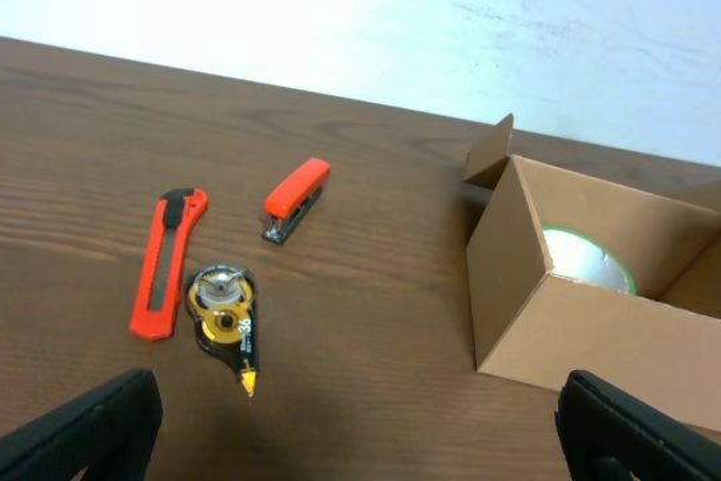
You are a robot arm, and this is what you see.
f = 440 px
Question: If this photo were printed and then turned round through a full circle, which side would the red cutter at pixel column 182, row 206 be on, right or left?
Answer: left

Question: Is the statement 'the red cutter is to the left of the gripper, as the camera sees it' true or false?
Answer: true

